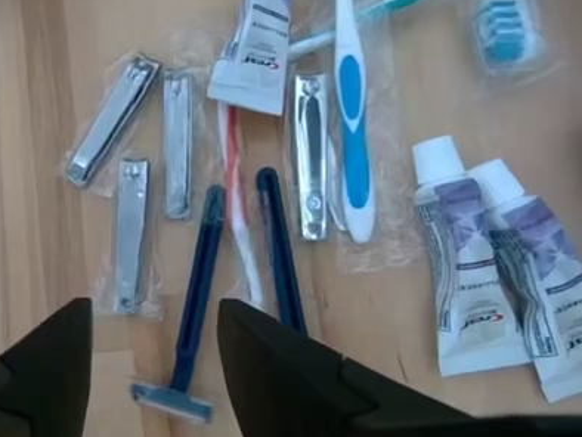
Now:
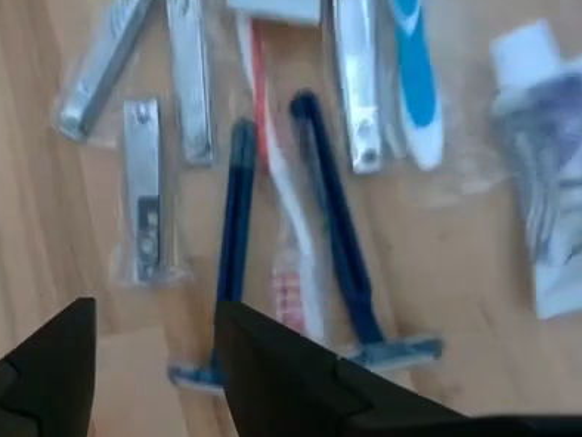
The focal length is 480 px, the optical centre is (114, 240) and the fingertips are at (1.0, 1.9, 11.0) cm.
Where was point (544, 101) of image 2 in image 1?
[446, 198]
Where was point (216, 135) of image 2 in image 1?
[193, 195]
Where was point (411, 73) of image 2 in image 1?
[352, 163]
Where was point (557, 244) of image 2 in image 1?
[454, 314]
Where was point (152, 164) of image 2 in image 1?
[139, 214]
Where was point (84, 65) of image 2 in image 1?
[94, 128]
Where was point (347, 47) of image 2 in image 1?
[302, 138]
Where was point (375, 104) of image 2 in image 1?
[322, 185]
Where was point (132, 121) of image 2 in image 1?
[125, 177]
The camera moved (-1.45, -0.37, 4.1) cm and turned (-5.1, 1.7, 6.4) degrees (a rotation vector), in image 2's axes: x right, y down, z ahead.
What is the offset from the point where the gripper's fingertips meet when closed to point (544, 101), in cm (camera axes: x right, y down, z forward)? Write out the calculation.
In image 1: (446, 198)
Lens distortion: small
Without the rotation = (446, 198) rotated by (5.1, -1.7, -6.4) degrees = (421, 120)
Disparity in x = 421 - 544 = -123 px
Pixels from centre = 421 - 114 = 307 px
Depth = (focal length · move right - pixels from centre · move ahead) / disparity = (480 · (-1.45) - 307 · 4.1) / (-123) = (-696 - 1258.7) / (-123) = -1954.7 / (-123) = 15.9 cm
Right of the camera ≈ 14.4 cm
Down from the camera ≈ -4.7 cm
Offset = (right, down, depth) - fingertips = (14.4, -4.7, 15.9) - (1.0, 1.9, 11.0) = (13.4, -6.6, 4.9) cm
Between the fingers? no
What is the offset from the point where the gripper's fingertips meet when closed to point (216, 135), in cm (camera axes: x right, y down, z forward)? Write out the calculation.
In image 1: (193, 195)
Lens distortion: small
Without the rotation = (193, 195) rotated by (5.1, -1.7, -6.4) degrees = (171, 144)
Disparity in x = 171 - 216 = -45 px
Pixels from centre = 171 - 114 = 57 px
Depth = (focal length · move right - pixels from centre · move ahead) / disparity = (480 · (-1.45) - 57 · 4.1) / (-45) = (-696 - 233.7) / (-45) = -929.7 / (-45) = 20.7 cm
Right of the camera = (x - centre x) · depth / focal length = (216 - 114) · 20.7 / 480 = 4.4 cm
Down from the camera = (y - centre y) · depth / focal length = (135 - 240) · 20.7 / 480 = -4.5 cm
Offset = (right, down, depth) - fingertips = (4.4, -4.5, 20.7) - (1.0, 1.9, 11.0) = (3.4, -6.4, 9.7) cm
Between the fingers? no
